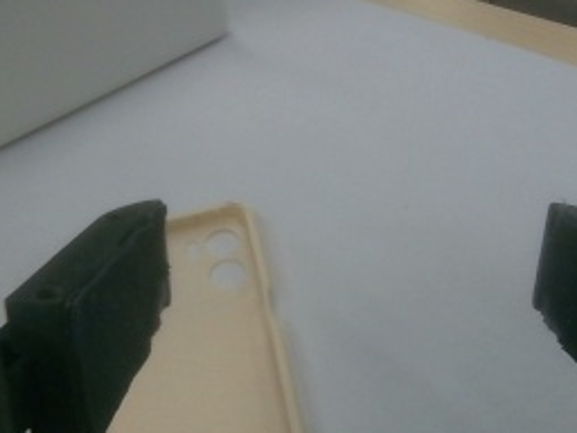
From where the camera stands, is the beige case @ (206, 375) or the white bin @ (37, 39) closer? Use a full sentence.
Depth-wise, of the beige case @ (206, 375) and the white bin @ (37, 39), the nearer is the beige case.
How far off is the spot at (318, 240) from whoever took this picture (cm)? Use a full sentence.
The picture puts the spot at (318, 240) at a depth of 25.5 cm.
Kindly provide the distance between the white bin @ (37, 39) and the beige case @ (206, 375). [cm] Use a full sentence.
Going straight from the white bin @ (37, 39) to the beige case @ (206, 375) covers 24.2 cm.
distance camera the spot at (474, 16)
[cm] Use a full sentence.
Seen from the camera, the spot at (474, 16) lies at a depth of 43.7 cm.
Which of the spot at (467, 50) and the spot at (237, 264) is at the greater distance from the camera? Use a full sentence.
Between the spot at (467, 50) and the spot at (237, 264), the greater distance from the camera belongs to the spot at (467, 50).
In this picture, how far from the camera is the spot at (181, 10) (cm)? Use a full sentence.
The spot at (181, 10) sits 36.9 cm from the camera.
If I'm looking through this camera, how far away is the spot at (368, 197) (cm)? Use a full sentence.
In this image, the depth of the spot at (368, 197) is roughly 27.1 cm.
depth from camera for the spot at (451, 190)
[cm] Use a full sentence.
Along the camera's viewing axis, the spot at (451, 190) is 26.7 cm out.
